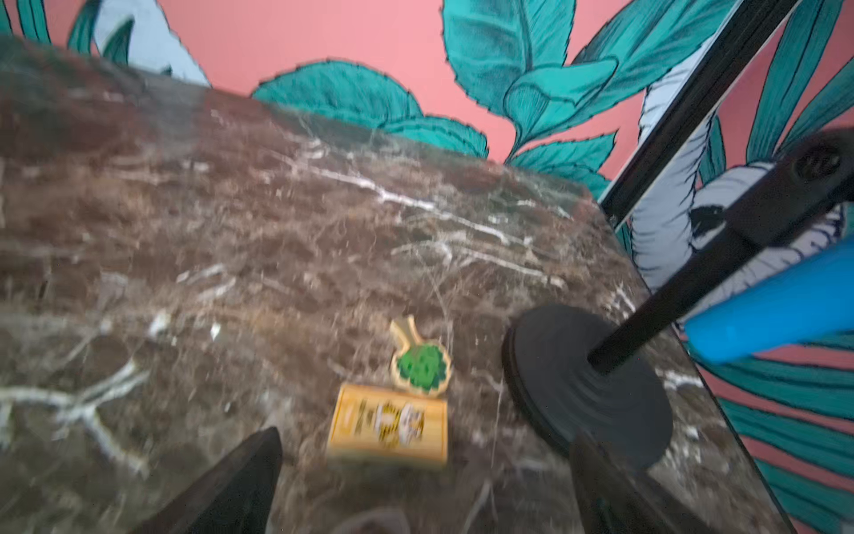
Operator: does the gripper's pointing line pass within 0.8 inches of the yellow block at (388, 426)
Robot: no
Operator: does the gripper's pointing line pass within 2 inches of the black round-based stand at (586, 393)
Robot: no
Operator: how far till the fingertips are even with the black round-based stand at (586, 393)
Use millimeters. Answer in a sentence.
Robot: Projected onto the approach axis, the distance from the fingertips to the black round-based stand at (586, 393) comes to 83 millimeters.
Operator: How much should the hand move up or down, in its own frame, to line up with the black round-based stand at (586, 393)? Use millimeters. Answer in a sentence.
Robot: The gripper's vertical error to the black round-based stand at (586, 393), expressed in its own frame, is 67 millimeters down.
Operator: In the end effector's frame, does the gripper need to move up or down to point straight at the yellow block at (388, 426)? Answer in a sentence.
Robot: In the tool frame, the vertical direction toward the yellow block at (388, 426) is down.
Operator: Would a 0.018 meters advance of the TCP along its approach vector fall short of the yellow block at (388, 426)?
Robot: yes
